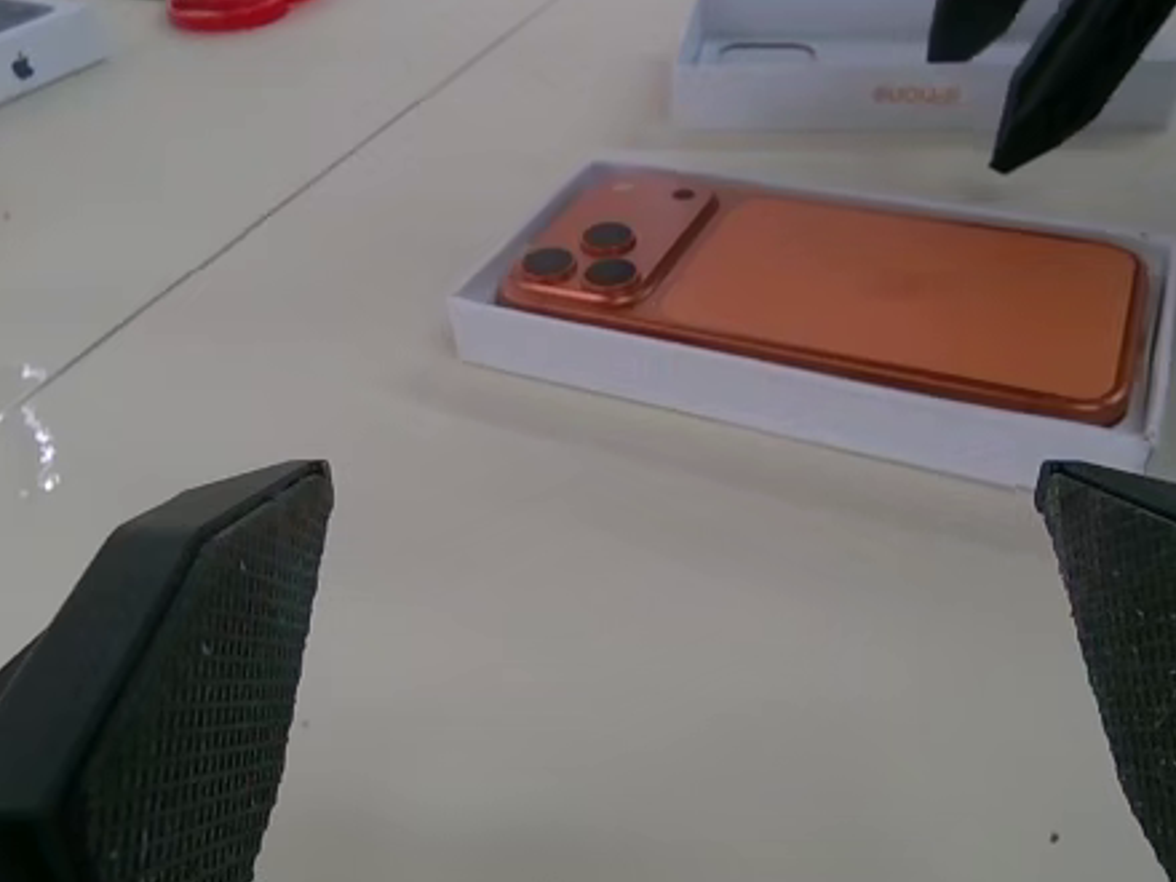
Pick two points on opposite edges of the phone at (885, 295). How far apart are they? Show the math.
Physical size ≈ 15.3 cm
Edges: (539, 236), (1145, 340)
Size in the image = sqrt((1145 - 539)^2 + (340 - 236)^2) = 615 px
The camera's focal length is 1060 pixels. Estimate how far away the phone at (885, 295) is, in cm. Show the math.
Distance = focal length * physical size / size in the image = 1060 * 15.3 / 615 = 26.4 cm
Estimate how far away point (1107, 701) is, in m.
0.090
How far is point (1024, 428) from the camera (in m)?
0.221
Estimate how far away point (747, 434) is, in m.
0.251
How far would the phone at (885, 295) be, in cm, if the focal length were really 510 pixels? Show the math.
Distance = focal length * physical size / size in the image = 510 * 15.3 / 615 = 12.7 cm
